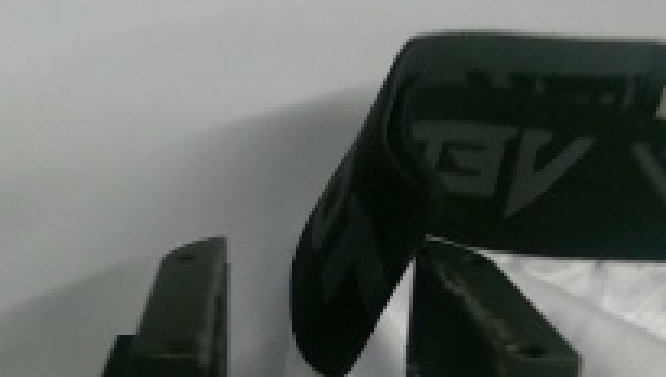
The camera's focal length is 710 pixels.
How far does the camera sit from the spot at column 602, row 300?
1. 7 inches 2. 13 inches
1.

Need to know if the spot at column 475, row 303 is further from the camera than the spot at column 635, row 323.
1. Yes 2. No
2.

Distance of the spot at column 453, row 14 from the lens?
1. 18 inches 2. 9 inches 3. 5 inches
2.

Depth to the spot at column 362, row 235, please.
4 inches.

